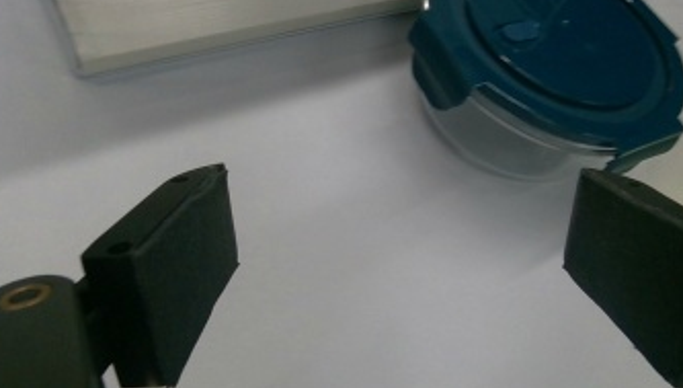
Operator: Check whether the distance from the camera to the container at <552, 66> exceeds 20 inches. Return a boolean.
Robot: false
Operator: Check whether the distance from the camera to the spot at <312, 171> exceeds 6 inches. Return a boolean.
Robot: true
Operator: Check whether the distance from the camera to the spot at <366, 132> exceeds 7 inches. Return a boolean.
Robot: true
